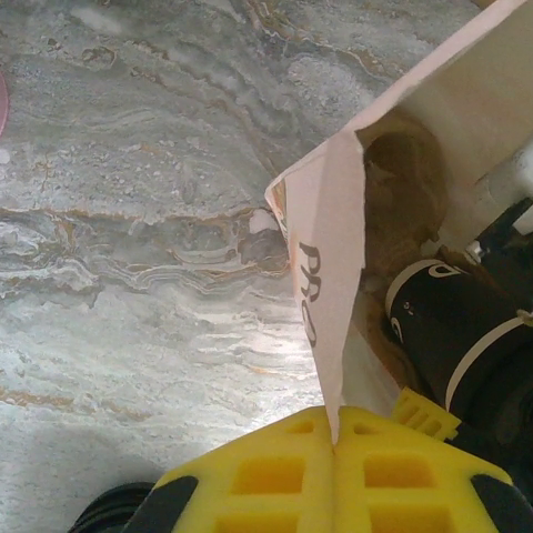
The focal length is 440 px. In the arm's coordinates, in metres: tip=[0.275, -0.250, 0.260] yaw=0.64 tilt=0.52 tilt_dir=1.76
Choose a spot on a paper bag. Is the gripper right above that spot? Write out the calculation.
Paper bag: at (331, 301)
Spot straight below the gripper: (255, 319)
Gap right in the picture ≈ -0.003 m
Gap up in the picture ≈ 0.028 m
Picture right, in the arm's axes = (cos(yaw), sin(yaw)) = (cos(0.64), sin(0.64)) = (0.802, 0.597)
Picture up, in the arm's axes = (-sin(yaw), cos(yaw)) = (-0.597, 0.802)
Move = gap right × picture right + gap up × picture up = -0.003 × (0.802, 0.597) + 0.028 × (-0.597, 0.802) = (-0.019, 0.021) m
Target = tip + move = (0.275, -0.250) + (-0.019, 0.021) = (0.256, -0.229) m
Distance to move = √((-0.019)² + 0.021²) = 0.028 m
Lined up (within 0.02 m)? 0.028 ≥ 0.02, so no
